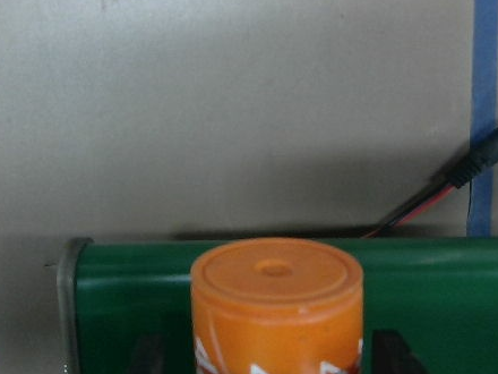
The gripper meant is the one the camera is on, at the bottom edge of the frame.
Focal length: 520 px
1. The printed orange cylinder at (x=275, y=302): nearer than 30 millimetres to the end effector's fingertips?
nope
